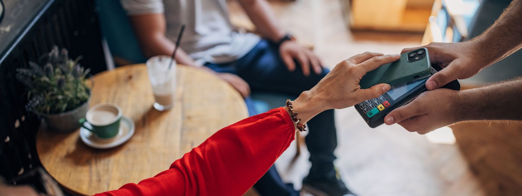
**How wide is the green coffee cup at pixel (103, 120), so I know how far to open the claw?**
0.09 meters.

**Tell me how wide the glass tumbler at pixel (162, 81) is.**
0.07 meters.

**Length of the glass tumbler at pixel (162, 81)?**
0.14 meters.

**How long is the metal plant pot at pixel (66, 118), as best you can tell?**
0.11 meters.

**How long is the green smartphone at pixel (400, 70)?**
0.15 meters.

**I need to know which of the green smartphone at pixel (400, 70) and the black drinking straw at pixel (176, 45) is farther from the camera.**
The black drinking straw.

